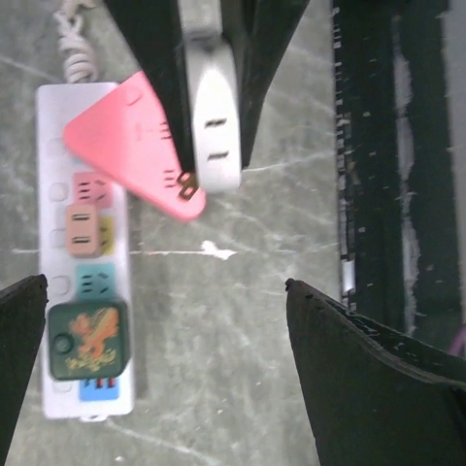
[request] If the gripper moved right, as seen from its wrist camera, would that carry it toward the power strip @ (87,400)?
[reply] no
[request] From the camera's view, if a tape measure were pulled out from the gripper to reach the brown USB adapter, which way would it extend, right or left?
[reply] left
[request] For the quickest grab of the brown USB adapter, should the gripper parked at the left or right edge of the picture be used?
[reply] left
